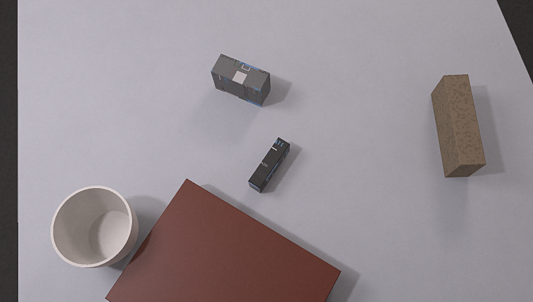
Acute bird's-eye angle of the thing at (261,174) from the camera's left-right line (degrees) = 57°
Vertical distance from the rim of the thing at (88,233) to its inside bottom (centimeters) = 5.7 cm
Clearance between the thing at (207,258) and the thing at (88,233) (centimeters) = 0.7 cm
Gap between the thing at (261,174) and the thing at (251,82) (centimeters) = 5.2 cm
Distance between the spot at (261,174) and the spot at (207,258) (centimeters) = 10.8 cm
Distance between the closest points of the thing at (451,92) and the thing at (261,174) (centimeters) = 17.6 cm
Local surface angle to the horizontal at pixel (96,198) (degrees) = 79°
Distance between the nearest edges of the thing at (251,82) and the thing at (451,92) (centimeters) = 19.6 cm
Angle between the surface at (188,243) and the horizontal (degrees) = 0°
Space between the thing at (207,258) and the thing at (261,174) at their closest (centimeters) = 3.3 cm
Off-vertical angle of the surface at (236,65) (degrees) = 90°
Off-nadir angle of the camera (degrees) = 19°
